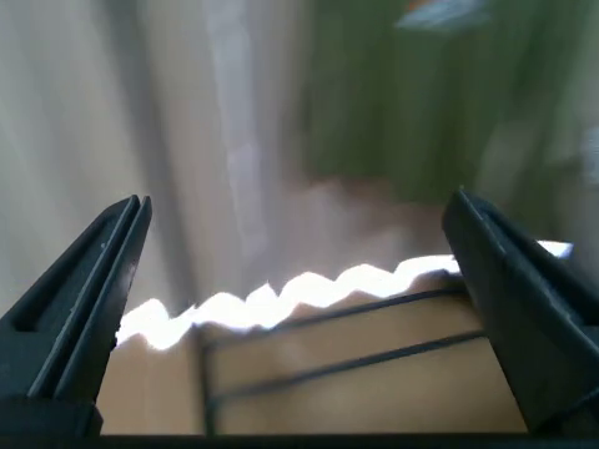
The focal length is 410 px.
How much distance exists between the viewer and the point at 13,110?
736 mm

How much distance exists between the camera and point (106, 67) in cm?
75.9

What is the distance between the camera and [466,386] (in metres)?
0.96

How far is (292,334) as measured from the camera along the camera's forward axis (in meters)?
1.10

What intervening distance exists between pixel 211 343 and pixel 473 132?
795 mm

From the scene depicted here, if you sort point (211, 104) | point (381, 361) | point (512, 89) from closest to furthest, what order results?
point (512, 89)
point (211, 104)
point (381, 361)

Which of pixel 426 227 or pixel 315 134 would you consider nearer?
pixel 315 134

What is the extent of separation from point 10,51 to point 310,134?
1.911 ft

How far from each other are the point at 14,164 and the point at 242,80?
1.629 feet

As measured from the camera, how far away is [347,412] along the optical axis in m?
0.91

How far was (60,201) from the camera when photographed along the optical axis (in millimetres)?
869

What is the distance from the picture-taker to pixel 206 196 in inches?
37.47

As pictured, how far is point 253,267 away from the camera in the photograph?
3.471 feet

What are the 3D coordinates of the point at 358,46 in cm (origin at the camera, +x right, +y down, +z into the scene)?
(10.4, -31.6, 74.1)

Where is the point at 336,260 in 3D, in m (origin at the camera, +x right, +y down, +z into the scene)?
(0.099, 0.097, 1.141)

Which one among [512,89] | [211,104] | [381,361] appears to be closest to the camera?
[512,89]

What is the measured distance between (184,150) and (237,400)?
59.1 centimetres

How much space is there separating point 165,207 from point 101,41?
0.38 metres

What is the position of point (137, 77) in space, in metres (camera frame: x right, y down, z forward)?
(-0.325, -0.295, 0.803)

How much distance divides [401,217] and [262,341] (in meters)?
0.48

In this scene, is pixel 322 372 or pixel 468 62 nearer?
pixel 468 62

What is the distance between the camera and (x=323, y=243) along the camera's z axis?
1.10 m

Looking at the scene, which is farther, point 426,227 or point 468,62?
point 426,227
